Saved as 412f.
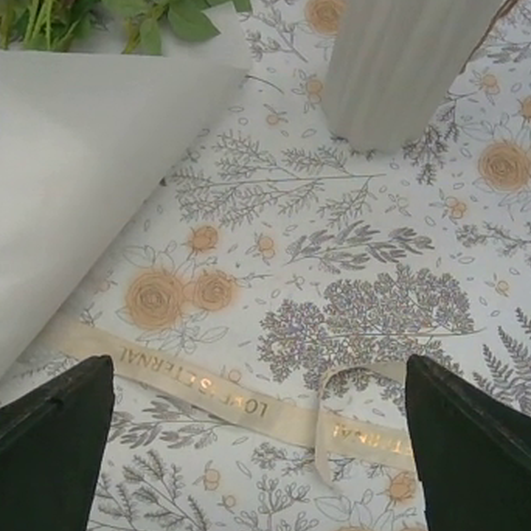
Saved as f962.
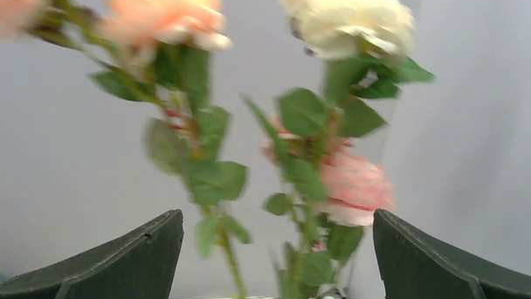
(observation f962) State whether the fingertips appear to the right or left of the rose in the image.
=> right
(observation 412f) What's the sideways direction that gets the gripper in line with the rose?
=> right
